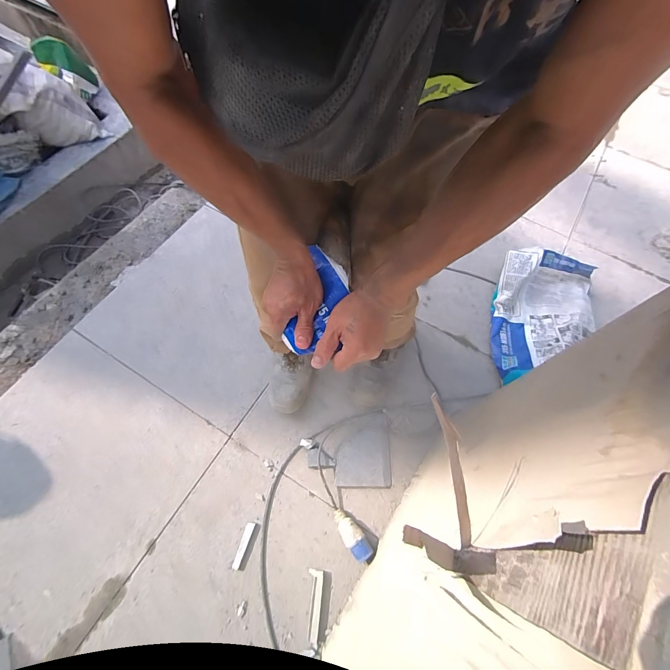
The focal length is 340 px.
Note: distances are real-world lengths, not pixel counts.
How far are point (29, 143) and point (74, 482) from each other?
1189 mm

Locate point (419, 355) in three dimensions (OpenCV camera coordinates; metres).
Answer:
(0.257, 0.061, 1.032)

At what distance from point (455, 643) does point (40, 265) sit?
172.2cm

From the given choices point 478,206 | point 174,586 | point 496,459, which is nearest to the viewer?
point 478,206

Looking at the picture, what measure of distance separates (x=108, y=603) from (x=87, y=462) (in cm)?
31.6

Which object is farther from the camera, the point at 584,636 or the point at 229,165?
the point at 229,165

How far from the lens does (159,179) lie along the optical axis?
1573 millimetres

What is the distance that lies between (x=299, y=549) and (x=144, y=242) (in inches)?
44.16

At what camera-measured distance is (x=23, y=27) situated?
5.811ft

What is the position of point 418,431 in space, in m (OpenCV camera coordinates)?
(0.225, 0.258, 0.913)

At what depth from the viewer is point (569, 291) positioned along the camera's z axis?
1074mm

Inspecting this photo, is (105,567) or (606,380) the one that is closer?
(606,380)

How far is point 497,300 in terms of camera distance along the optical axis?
1.064 m

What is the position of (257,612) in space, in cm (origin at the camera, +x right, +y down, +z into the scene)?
(-16.9, 60.4, 74.1)

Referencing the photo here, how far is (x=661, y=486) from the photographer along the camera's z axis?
22.2 centimetres

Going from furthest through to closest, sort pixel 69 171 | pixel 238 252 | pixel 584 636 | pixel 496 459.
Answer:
pixel 69 171
pixel 238 252
pixel 496 459
pixel 584 636

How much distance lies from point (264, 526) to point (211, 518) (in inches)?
5.25

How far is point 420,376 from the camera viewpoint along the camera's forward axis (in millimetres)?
996

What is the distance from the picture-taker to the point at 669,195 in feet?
4.459

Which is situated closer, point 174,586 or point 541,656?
point 541,656

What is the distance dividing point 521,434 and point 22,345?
1.359m

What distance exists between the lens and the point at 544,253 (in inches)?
40.37

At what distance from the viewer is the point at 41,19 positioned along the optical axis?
173.6 centimetres
